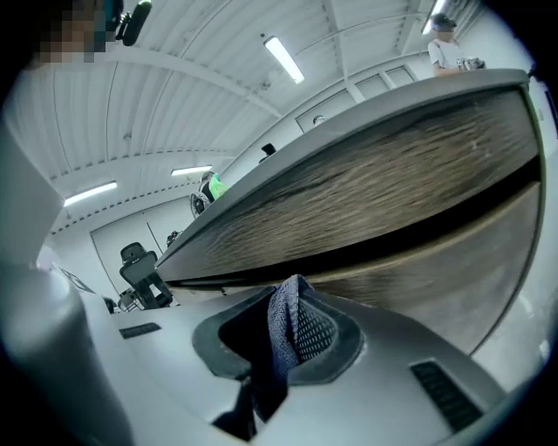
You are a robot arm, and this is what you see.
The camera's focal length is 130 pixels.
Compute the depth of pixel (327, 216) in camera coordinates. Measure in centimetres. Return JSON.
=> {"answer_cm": 7.2}
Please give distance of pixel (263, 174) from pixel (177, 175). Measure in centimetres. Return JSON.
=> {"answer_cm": 457.1}
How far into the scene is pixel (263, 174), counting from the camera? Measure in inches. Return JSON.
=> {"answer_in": 3.0}
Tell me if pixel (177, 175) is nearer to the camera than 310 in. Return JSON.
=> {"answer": true}
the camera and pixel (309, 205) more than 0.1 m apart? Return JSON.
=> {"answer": false}
